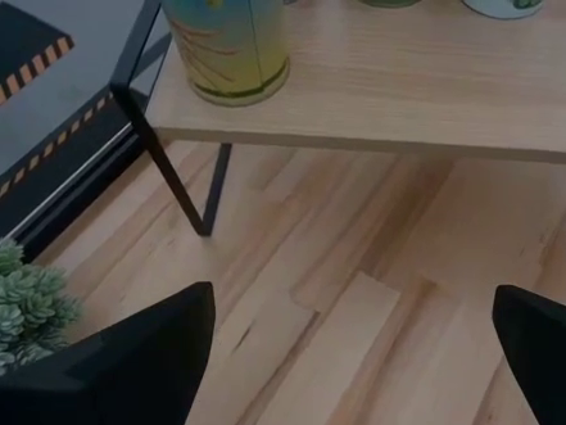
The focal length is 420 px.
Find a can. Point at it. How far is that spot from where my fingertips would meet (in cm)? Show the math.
Where the fingertips would meet: at (364, 307), depth ≈ 11.0 cm
Can: at (227, 31), depth ≈ 21.2 cm
Ahead = object depth - fingertip depth = 21.2 - 11.0 = 10.2 cm
Right of the fingertips ≈ -6.1 cm
Down from the fingertips ≈ -12.4 cm
Distance = sqrt(ahead^2 + right^2 + down^2) = sqrt(10.2^2 + (-6.1)^2 + (-12.4)^2) = 17.2 cm
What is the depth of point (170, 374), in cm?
7.9
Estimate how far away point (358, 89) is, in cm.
26.4
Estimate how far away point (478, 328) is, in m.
0.34
